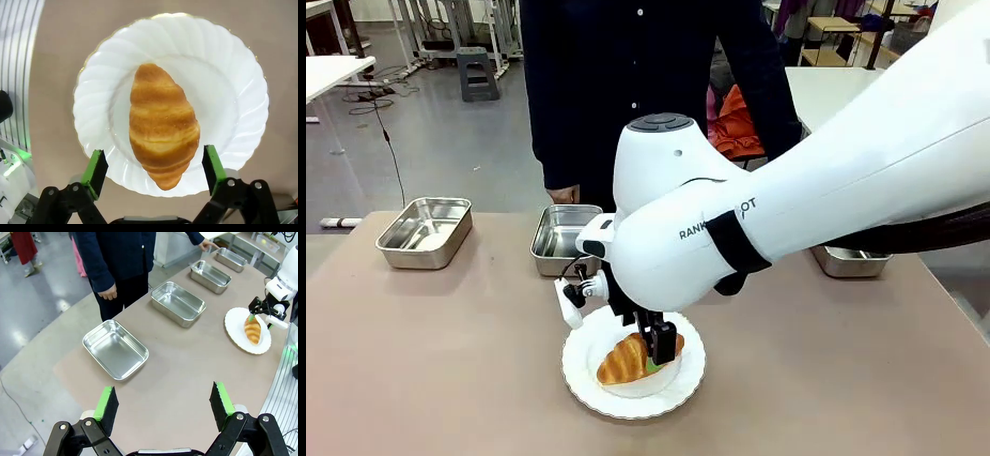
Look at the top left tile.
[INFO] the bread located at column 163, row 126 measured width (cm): 6.6
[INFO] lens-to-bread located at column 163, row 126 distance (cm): 13.7
